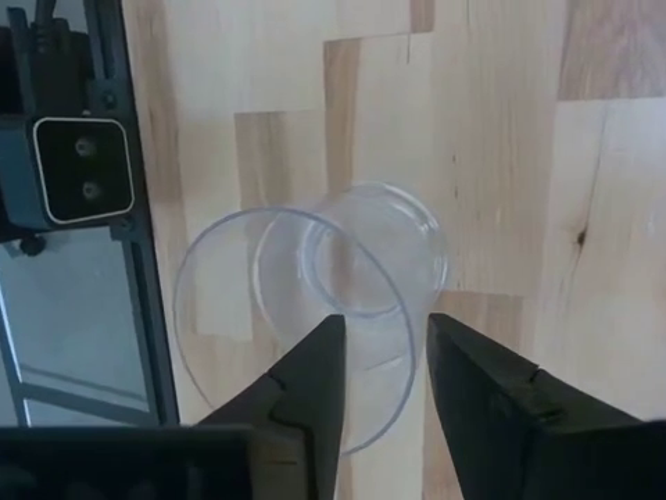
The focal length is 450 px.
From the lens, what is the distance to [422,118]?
0.568 feet

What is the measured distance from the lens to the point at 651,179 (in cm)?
15.2

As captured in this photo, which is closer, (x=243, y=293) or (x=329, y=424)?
(x=329, y=424)

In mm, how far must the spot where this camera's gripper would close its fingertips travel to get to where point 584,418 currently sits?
54

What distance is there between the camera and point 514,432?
63 mm

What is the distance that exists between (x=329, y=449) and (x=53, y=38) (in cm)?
20.5

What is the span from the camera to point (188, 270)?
230 millimetres

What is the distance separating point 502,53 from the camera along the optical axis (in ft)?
0.519

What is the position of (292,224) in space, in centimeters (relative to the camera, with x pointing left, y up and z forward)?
(1.8, 1.2, 20.4)

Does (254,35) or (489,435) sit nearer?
(489,435)

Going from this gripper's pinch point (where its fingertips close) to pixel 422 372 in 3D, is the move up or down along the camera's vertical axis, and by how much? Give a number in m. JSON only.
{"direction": "down", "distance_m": 0.036}

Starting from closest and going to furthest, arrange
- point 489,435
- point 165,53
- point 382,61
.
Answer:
point 489,435 → point 382,61 → point 165,53

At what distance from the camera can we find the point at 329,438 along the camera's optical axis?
7.3cm

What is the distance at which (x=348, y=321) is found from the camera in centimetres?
20.5

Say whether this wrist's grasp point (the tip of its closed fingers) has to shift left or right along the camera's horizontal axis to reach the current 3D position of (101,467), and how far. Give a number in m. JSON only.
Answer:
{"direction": "left", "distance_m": 0.031}

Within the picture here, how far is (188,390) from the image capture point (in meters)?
0.251

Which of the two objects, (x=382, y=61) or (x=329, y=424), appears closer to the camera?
(x=329, y=424)

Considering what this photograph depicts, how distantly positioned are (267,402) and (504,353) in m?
0.045

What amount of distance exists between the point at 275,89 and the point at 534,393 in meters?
0.163

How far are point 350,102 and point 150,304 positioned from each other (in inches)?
5.89

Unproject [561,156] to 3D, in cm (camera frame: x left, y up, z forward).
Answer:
(-8.2, 3.4, 16.0)

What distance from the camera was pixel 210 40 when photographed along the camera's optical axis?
19.6cm

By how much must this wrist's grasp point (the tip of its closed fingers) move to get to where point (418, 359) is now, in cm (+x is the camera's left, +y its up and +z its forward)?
(-2.5, -2.9, 9.0)

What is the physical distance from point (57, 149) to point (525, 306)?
0.198 meters

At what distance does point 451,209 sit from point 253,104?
0.096 metres

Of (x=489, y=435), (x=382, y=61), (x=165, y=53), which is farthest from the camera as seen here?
(x=165, y=53)

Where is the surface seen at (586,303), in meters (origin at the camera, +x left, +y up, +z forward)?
(-0.097, -0.020, 0.169)
